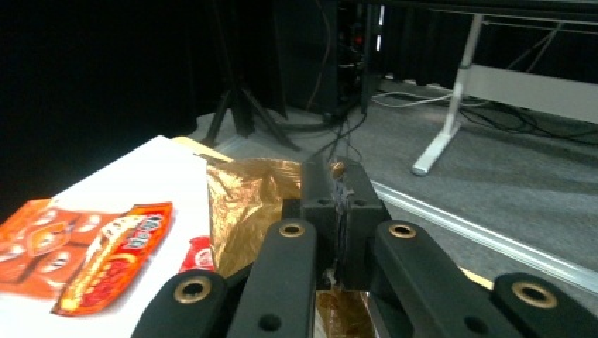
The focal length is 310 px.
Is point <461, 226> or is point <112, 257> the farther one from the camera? point <461, 226>
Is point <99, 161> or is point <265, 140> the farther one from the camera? point <265, 140>
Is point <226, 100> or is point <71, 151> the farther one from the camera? point <226, 100>
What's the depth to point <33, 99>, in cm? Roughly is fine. 100
